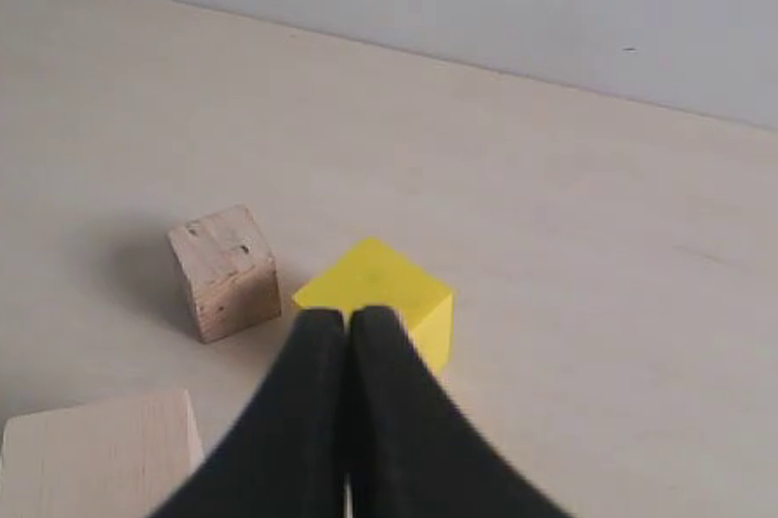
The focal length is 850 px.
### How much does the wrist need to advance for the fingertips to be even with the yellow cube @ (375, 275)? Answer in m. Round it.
0.30m

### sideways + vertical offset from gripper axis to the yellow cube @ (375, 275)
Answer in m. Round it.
right: 0.02m, then down: 0.15m

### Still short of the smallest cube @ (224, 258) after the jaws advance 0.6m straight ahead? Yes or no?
no

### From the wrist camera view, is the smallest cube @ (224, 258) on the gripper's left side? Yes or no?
yes

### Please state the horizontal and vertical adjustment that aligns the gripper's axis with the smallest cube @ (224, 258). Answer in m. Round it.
left: 0.06m, then down: 0.16m

